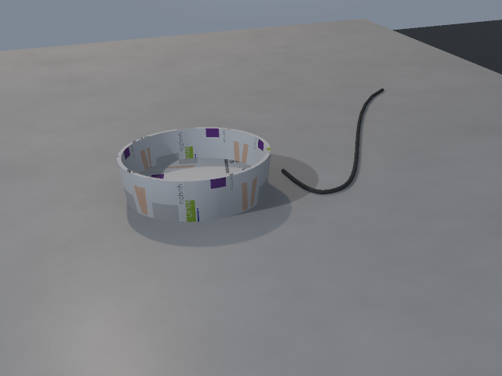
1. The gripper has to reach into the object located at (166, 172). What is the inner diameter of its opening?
~99 mm
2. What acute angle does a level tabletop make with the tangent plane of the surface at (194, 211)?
~82 deg
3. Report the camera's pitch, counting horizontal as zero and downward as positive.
~23 deg
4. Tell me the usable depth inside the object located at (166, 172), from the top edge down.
~22 mm
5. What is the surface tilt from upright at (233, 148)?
~7 deg
